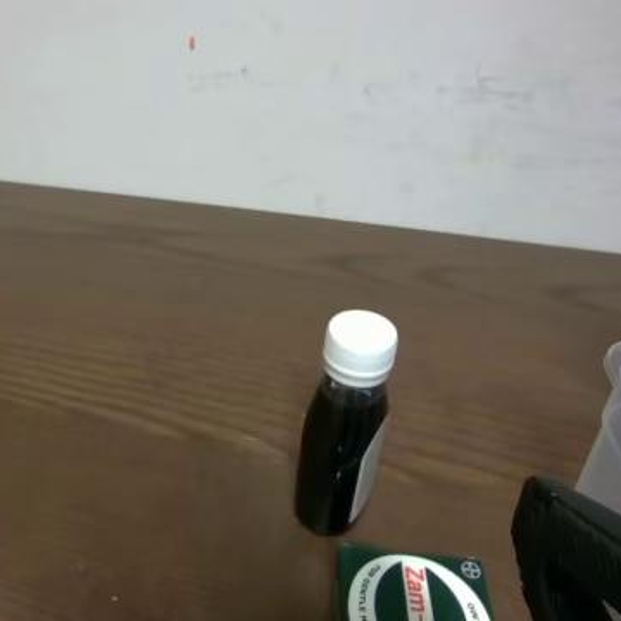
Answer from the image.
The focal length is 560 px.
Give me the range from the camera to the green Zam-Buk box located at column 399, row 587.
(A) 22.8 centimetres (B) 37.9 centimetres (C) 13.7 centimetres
A
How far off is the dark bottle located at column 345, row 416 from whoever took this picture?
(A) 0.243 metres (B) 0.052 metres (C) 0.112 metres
A
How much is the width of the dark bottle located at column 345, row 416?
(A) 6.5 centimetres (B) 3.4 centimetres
B
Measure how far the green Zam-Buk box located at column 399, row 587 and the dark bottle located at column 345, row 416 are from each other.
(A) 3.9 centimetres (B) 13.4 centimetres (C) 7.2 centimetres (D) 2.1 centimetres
C
